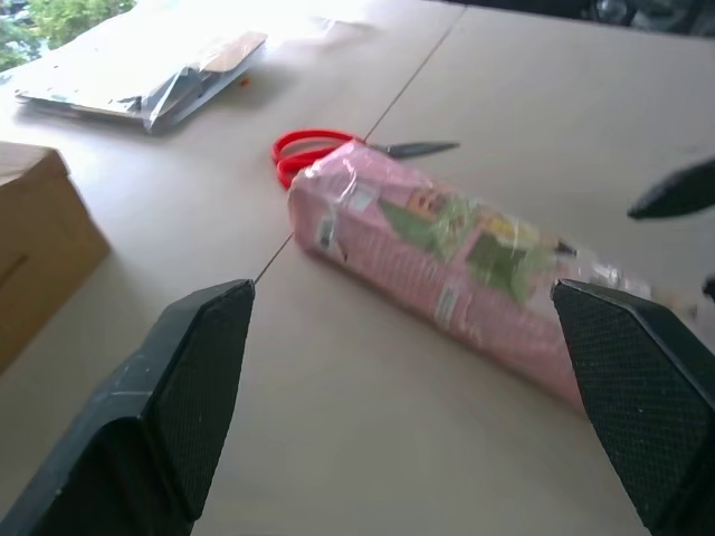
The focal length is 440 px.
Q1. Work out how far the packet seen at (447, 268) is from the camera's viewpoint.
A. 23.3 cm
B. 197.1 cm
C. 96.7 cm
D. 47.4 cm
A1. A. 23.3 cm

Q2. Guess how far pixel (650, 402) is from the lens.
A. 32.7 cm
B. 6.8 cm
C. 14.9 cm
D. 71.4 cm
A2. B. 6.8 cm

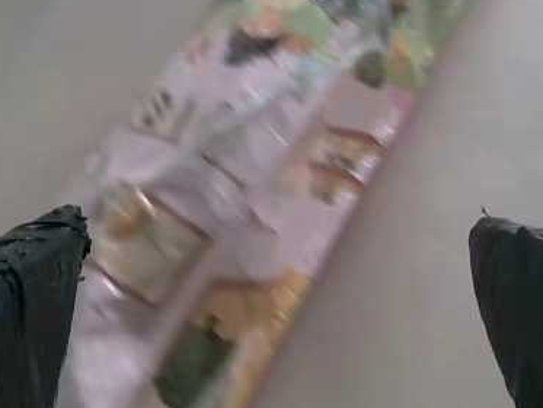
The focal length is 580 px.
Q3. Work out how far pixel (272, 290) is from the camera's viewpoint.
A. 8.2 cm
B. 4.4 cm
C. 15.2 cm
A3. C. 15.2 cm

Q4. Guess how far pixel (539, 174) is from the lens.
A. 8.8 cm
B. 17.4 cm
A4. B. 17.4 cm

